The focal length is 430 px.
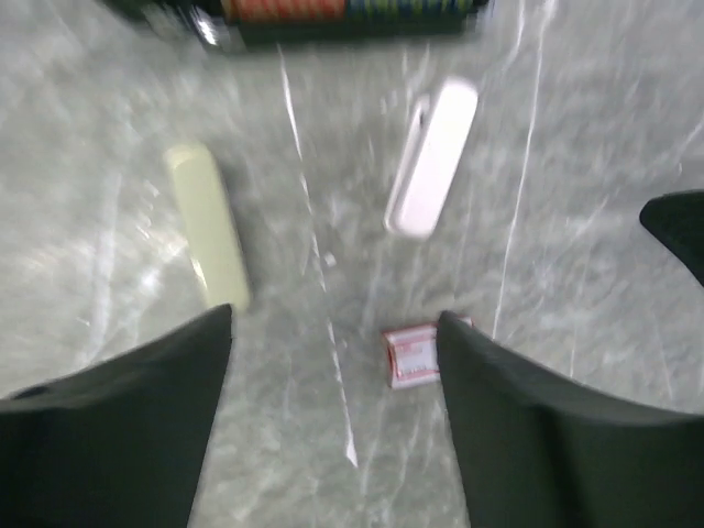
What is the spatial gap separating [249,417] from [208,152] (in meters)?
0.177

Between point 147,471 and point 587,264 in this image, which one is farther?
point 587,264

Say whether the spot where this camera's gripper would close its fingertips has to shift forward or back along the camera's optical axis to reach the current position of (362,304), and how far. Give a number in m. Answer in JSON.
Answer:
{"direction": "forward", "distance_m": 0.166}

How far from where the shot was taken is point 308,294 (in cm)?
30.6

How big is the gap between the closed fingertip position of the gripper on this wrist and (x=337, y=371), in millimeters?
171

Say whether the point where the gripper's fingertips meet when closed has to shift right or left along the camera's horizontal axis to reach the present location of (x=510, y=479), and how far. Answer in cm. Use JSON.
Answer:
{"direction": "right", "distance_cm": 3.6}

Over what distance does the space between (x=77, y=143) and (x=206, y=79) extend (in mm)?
93

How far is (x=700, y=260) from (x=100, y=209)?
32.2cm

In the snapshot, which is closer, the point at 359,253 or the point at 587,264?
the point at 359,253

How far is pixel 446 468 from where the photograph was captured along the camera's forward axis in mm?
328

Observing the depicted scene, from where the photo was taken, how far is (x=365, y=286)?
1.035 ft

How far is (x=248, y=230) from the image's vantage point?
0.975 ft

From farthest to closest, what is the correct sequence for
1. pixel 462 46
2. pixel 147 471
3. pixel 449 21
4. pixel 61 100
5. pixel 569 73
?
pixel 569 73 > pixel 462 46 > pixel 449 21 > pixel 61 100 > pixel 147 471

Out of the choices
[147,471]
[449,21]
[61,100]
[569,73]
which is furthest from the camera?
[569,73]

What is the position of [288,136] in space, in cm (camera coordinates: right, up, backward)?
(-4.4, 9.2, -30.4)

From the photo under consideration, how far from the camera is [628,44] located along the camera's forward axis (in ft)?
1.222

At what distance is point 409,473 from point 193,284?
21.0 centimetres

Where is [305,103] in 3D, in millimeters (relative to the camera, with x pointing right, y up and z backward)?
(-32, 117, -307)

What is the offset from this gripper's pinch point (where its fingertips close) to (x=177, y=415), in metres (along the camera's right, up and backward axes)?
(-0.036, -0.018, 0.046)

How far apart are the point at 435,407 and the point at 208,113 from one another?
0.268 m

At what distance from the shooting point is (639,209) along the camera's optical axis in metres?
0.372

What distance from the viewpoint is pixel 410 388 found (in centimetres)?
32.3

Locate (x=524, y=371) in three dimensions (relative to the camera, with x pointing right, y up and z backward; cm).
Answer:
(3.7, -2.2, -9.1)

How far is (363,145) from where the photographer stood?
12.47 inches

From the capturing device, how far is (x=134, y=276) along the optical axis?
0.280 metres

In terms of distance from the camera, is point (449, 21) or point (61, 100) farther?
point (449, 21)

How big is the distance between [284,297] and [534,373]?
22.9 centimetres
